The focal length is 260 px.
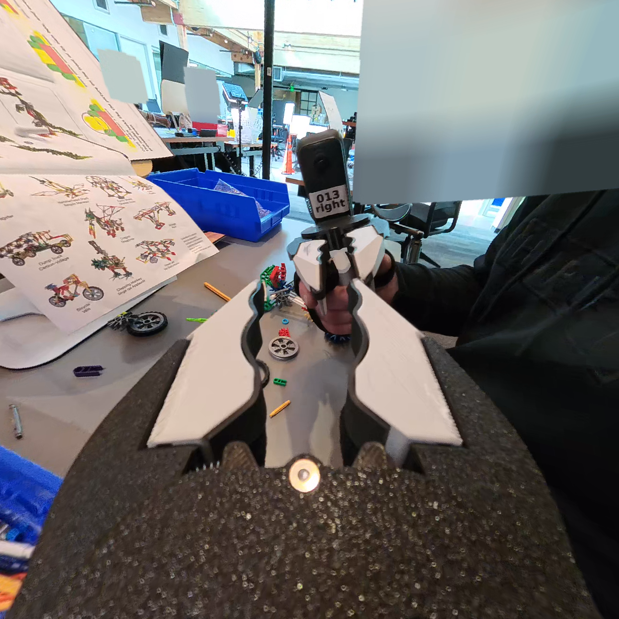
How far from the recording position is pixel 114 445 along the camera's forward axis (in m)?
0.060

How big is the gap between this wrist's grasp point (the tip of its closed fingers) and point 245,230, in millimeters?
501

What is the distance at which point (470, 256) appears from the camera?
2.849 m

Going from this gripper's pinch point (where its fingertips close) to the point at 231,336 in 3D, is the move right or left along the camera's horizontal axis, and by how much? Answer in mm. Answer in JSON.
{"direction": "left", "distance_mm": 28}

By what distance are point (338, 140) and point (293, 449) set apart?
0.932 ft

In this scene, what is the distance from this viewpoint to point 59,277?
22.6 cm

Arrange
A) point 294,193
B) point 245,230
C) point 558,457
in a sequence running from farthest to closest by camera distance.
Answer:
point 294,193
point 245,230
point 558,457

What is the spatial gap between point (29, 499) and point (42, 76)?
17.95 inches

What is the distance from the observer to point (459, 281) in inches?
14.66

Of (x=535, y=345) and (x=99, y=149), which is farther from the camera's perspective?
(x=99, y=149)

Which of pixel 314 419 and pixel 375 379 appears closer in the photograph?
pixel 375 379

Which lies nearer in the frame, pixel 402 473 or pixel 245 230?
pixel 402 473

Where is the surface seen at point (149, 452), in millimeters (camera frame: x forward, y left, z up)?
(59, 36, -32)

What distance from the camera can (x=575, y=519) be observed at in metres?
0.173

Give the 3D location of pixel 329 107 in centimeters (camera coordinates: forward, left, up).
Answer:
(194.2, -14.6, 150.8)

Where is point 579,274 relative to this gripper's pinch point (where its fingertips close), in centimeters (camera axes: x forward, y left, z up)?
(6.1, -22.1, 1.3)

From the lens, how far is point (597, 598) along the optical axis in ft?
0.524

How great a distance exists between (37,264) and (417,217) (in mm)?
2191

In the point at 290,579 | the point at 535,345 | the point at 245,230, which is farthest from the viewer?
the point at 245,230

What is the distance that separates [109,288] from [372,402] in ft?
0.907

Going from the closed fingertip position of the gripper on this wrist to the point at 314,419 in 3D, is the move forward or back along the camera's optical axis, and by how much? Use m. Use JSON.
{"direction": "forward", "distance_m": 0.110}

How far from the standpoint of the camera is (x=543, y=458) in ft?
0.631

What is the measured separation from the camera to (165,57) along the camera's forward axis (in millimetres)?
2022

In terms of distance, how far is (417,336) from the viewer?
93 mm

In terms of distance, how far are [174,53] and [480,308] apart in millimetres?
2957

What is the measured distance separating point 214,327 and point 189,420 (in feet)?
0.126

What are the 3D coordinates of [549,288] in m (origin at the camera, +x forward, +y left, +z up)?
(0.236, -0.218, 0.019)
